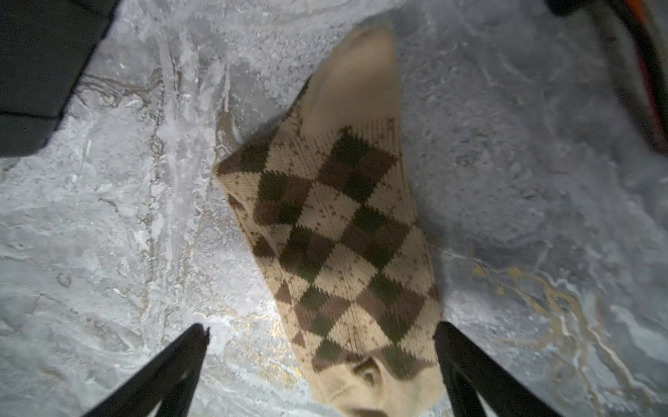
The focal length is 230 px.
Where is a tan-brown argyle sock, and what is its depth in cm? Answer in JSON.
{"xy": [314, 184], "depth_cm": 11.1}
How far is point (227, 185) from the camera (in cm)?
11.4
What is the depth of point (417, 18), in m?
0.102
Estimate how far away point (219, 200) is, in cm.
13.7
